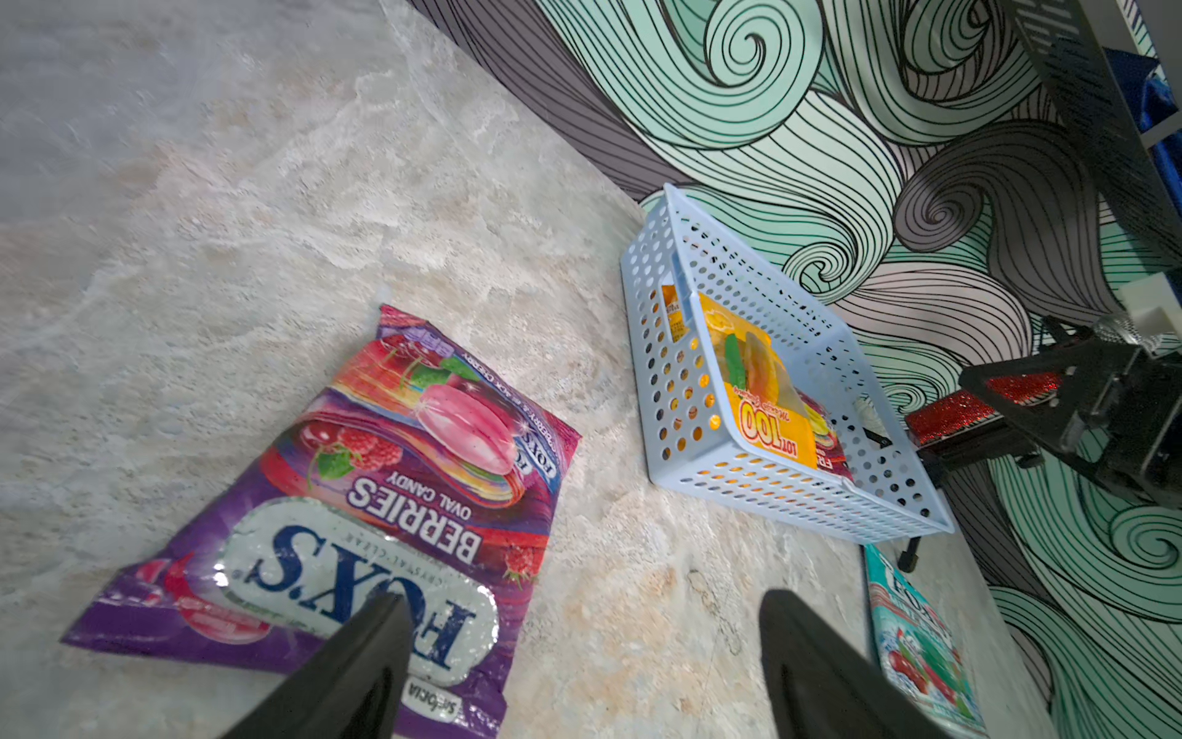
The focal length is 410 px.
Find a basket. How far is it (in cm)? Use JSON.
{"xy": [856, 512], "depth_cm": 35.6}
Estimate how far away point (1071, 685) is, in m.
0.59
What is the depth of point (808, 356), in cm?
58.5
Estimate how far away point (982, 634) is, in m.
0.54
